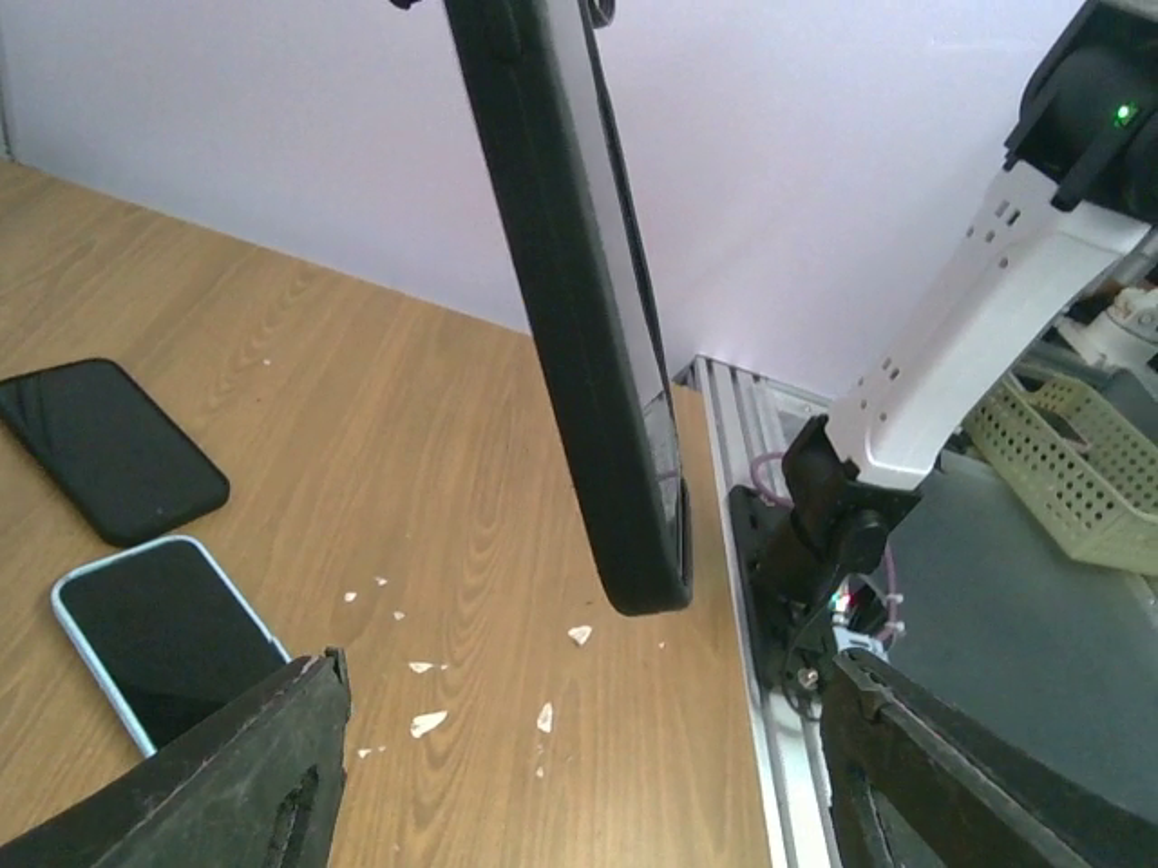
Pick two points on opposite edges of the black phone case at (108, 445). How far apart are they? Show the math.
True span: about 8.2 cm
Opposite edges: (60, 488), (157, 403)
Span in pixels = sqrt((157 - 60)^2 + (488 - 403)^2) = 129 px
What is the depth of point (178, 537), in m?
0.404
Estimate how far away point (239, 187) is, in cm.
68.0
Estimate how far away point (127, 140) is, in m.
0.655
